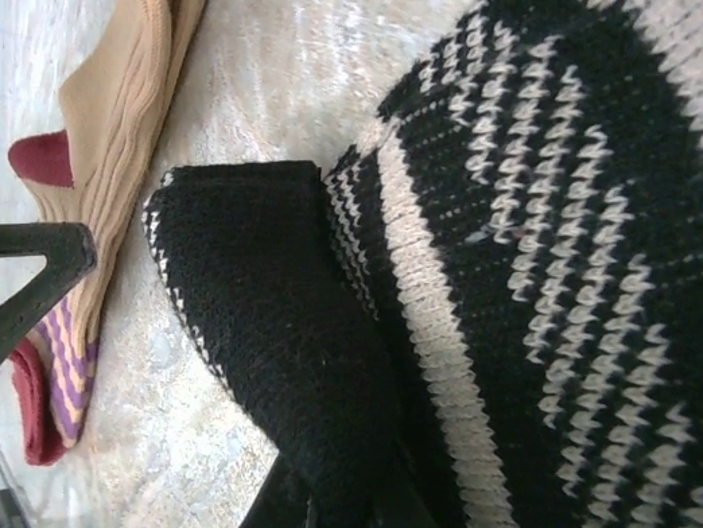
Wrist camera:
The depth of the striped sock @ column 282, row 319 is 7.8 centimetres.
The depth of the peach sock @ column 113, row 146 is 20.4 centimetres.
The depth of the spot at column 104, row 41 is 21.8 centimetres.
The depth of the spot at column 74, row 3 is 31.1 centimetres.
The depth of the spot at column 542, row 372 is 7.2 centimetres.
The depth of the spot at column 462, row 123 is 8.1 centimetres.
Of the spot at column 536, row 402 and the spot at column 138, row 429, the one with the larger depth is the spot at column 138, row 429.
